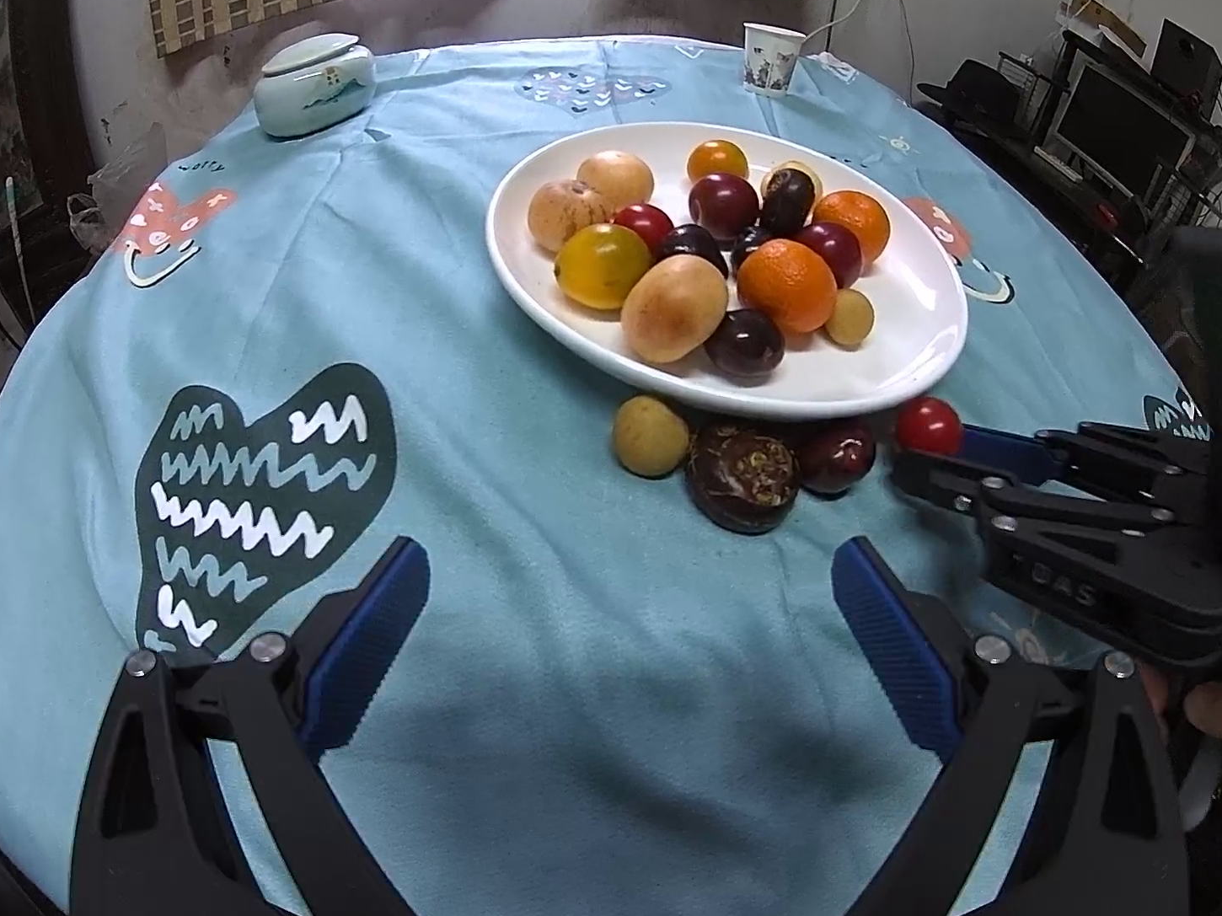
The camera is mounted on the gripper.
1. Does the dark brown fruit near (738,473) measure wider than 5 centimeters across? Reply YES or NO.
NO
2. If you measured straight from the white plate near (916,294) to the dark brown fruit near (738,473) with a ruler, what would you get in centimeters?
17.7
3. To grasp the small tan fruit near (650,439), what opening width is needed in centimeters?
2.9
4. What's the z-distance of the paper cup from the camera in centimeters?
46.9
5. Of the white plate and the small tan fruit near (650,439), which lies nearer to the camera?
small tan fruit
